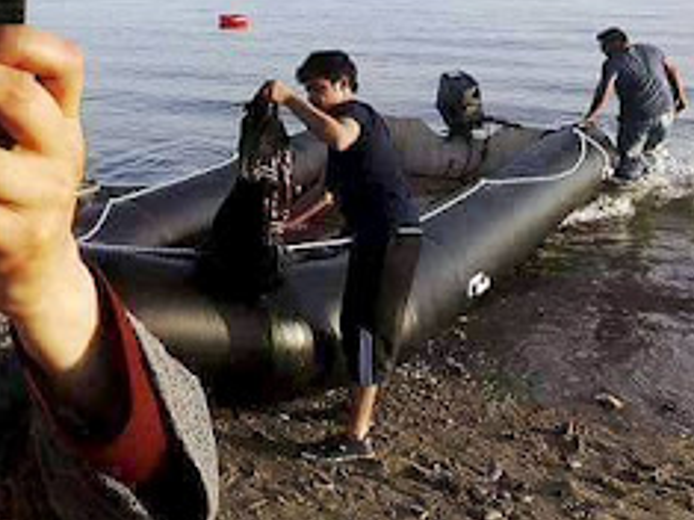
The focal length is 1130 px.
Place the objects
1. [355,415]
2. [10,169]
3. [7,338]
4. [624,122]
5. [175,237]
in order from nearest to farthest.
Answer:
[10,169]
[7,338]
[355,415]
[175,237]
[624,122]

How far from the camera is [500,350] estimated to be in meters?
9.49

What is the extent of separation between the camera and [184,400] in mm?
1200

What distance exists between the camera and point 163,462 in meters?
1.16

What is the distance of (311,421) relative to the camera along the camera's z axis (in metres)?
7.51

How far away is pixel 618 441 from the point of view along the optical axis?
751 cm

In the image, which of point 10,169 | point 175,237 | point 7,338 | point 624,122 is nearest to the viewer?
point 10,169

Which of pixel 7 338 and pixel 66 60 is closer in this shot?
pixel 66 60

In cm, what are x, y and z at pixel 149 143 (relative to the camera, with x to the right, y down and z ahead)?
(-358, -212, 2022)

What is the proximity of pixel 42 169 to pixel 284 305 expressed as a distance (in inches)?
254

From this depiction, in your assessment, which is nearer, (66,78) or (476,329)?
(66,78)

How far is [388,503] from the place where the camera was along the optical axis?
20.6 ft

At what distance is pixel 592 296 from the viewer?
11.4 m

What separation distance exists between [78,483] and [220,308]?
609 cm

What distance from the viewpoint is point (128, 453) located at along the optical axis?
114 centimetres

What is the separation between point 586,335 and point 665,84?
6671 mm

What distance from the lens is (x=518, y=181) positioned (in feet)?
38.8

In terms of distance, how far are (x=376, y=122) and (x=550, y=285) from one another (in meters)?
4.93

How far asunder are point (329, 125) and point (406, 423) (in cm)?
206

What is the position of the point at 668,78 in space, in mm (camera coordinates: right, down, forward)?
(4099, -2354, 15916)

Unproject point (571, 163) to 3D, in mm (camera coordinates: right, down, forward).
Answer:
(2466, -1072, 13528)

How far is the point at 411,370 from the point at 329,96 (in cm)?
259

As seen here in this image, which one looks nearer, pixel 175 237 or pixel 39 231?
pixel 39 231
